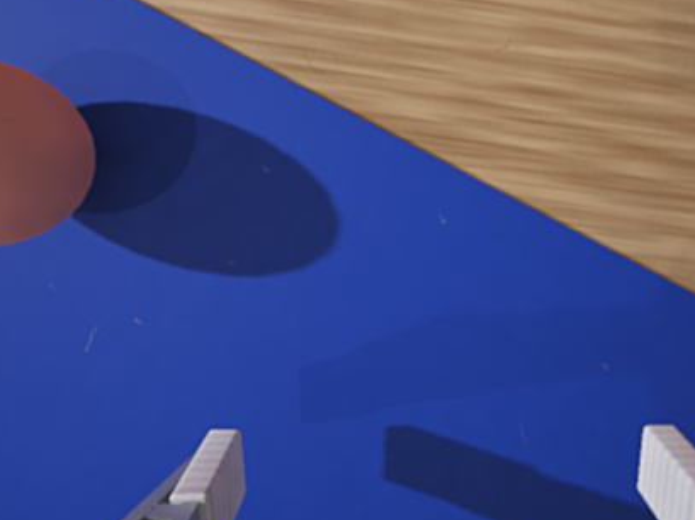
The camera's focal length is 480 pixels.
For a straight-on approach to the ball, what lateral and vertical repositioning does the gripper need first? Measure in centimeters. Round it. Relative to where the gripper currently aims, the ball lies 8 cm left and 7 cm up.
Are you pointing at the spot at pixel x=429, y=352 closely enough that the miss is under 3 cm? yep
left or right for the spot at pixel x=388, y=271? With the gripper as reference, the spot at pixel x=388, y=271 sits to the left.
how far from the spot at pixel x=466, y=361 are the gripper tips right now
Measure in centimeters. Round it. The Euclidean distance from the gripper fingertips to the spot at pixel x=466, y=361 is 3 cm.
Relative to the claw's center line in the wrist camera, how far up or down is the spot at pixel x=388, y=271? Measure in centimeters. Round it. Relative to where the jaws point in the wrist view, the spot at pixel x=388, y=271 is 4 cm up.
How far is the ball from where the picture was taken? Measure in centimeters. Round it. The distance from the camera to the ball comes out to 9 cm.
